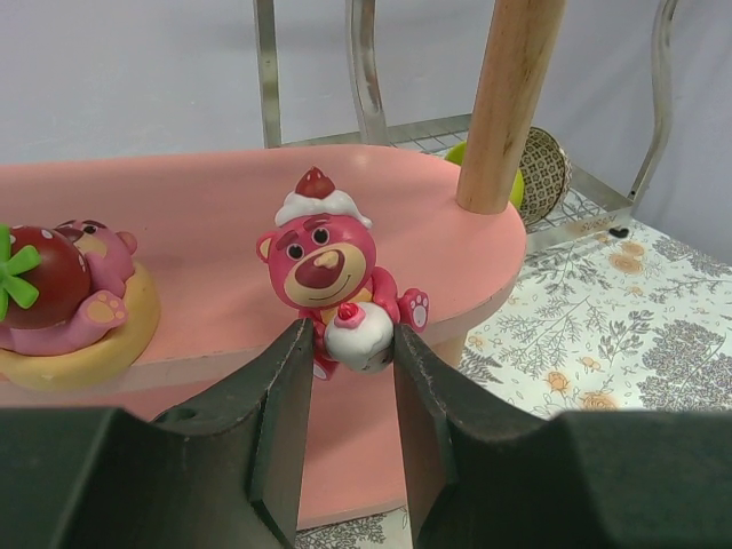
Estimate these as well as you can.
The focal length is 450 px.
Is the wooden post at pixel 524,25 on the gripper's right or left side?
right

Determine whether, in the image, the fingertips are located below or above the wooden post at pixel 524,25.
below

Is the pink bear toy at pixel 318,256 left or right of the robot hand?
left

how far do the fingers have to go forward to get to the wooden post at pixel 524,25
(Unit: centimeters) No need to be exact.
around 12 cm

